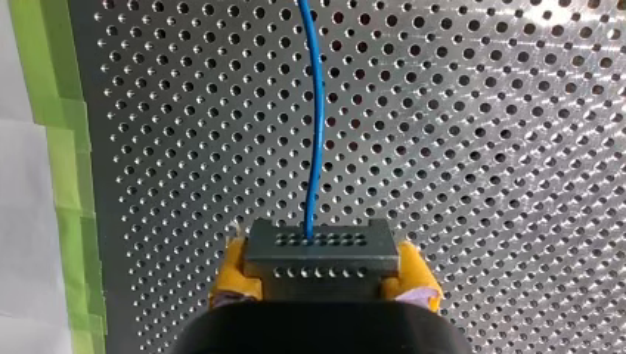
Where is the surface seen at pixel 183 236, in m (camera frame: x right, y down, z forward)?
(-0.126, 0.046, 0.429)

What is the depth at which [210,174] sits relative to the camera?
1.310 ft

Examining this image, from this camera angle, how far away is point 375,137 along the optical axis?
370mm

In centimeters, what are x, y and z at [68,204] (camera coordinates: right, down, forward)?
(-23.6, 1.4, 42.8)

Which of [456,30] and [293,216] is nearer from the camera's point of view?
[456,30]

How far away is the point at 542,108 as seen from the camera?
34.8 centimetres

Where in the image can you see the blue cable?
[316,133]

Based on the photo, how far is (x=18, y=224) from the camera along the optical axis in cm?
44.9

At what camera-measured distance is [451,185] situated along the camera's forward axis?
14.98 inches

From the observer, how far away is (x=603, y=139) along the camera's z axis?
0.353 metres

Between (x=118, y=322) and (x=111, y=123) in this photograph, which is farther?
(x=118, y=322)

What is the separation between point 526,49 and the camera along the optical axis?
332 mm

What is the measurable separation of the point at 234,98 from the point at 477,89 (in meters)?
0.195

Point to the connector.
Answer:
[321, 255]

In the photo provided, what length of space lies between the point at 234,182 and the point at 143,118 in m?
0.093

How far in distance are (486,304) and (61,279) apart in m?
0.432

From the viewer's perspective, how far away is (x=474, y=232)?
0.397m

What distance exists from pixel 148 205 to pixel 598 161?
0.392m

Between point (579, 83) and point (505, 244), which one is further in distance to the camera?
point (505, 244)
